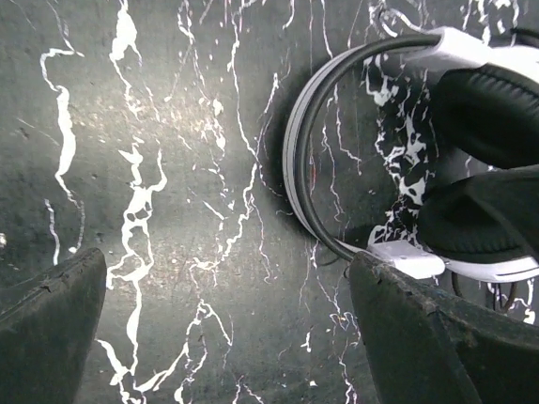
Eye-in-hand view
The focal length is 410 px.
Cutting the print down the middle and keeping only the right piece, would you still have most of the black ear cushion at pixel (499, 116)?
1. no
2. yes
2.
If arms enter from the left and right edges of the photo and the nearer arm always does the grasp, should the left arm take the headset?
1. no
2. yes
1.
